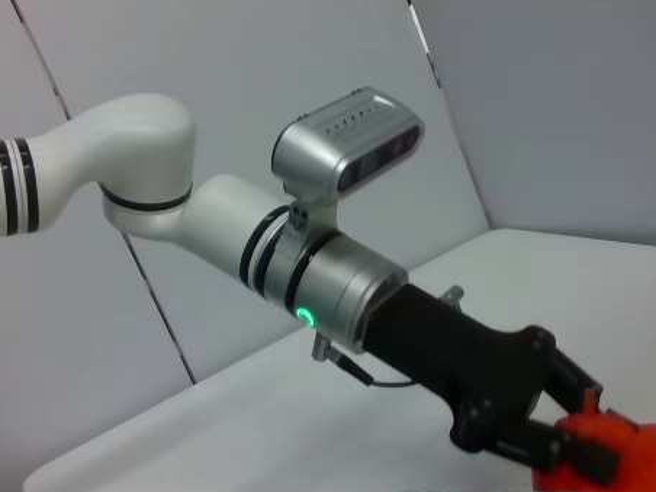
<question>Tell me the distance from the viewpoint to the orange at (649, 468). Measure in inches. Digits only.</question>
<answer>17.3</answer>
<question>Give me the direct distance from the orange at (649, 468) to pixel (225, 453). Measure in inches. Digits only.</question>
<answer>15.9</answer>
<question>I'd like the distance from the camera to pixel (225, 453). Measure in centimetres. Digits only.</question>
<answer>75.2</answer>
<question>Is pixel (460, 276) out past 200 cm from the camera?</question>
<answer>no</answer>
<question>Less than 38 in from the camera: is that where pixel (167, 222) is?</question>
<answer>yes</answer>
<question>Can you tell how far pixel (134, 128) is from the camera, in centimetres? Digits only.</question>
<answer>52.4</answer>
